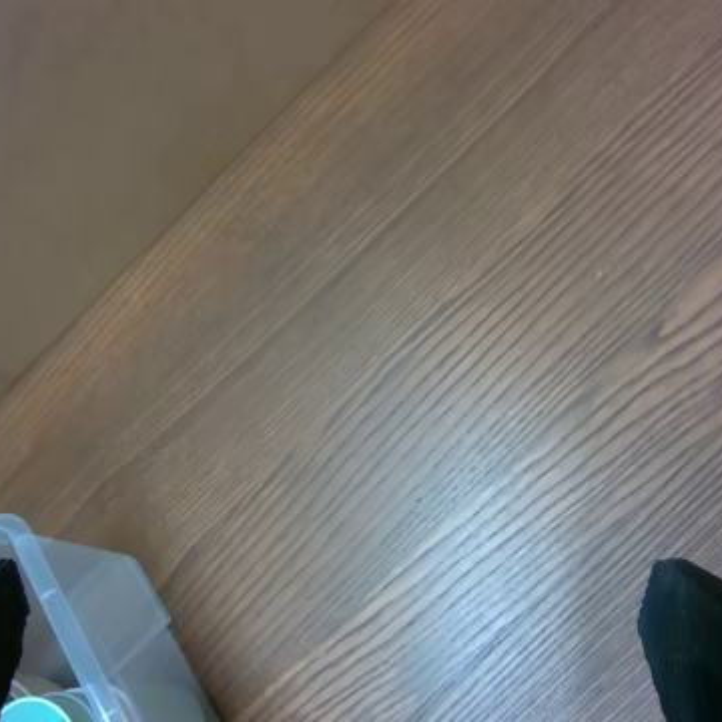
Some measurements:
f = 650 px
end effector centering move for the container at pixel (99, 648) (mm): 134 to the left, then 245 down
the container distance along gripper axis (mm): 205
